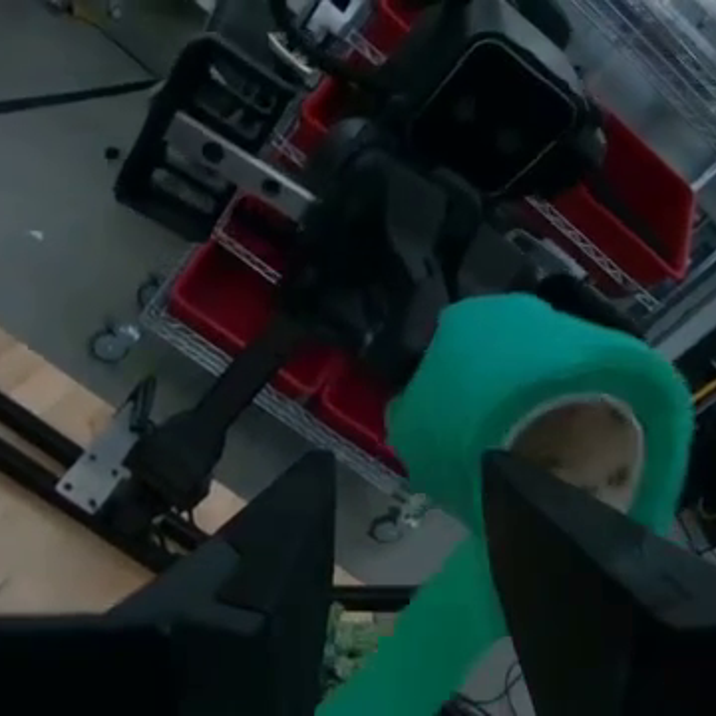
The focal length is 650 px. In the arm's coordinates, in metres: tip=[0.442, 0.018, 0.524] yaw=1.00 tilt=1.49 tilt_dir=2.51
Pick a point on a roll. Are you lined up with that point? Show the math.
Roll: pixel (530, 370)
Spot straight below the gripper: below the image
Gap right in the image ~ 0.015 m
Gap up in the image ~ 0.024 m
Image right, in the arm's axes = (cos(yaw), sin(yaw)) = (cos(1.00), sin(1.00)) = (0.540, 0.841)
Image up, in the arm's axes = (-sin(yaw), cos(yaw)) = (-0.841, 0.540)
Move = gap right * image right + gap up * image up = 0.015 * (0.540, 0.841) + 0.024 * (-0.841, 0.540) = (-0.012, 0.026) m
New position = tip + move = (0.442, 0.018) + (-0.012, 0.026) = (0.430, 0.044) m
Length of the move = sqrt((-0.012)**2 + 0.026**2) = 0.029 m
Lined up (within 0.02 m)? 0.029 >= 0.02, so no
